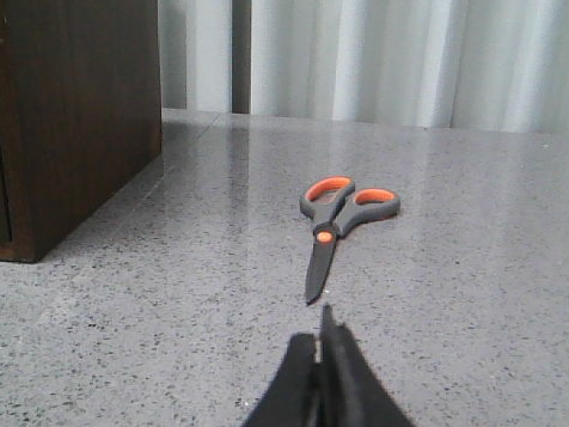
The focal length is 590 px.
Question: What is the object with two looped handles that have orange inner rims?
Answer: A pair of scissors.

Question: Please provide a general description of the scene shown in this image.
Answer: A cutting tool with orange-accented grey handles lies on a speckled grey surface. A dark brown object stands at the left, and a pale, vertically ridged backdrop is visible behind. Part of a dark gripper appears blurred at the bottom edge.

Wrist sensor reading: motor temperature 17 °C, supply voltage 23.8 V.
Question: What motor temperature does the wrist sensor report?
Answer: 17 °C

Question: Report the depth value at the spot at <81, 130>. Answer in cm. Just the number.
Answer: 40.7

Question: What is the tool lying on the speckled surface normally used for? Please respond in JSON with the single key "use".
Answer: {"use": "cutting materials such as paper or fabric"}

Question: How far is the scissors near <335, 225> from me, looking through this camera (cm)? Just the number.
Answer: 42.4

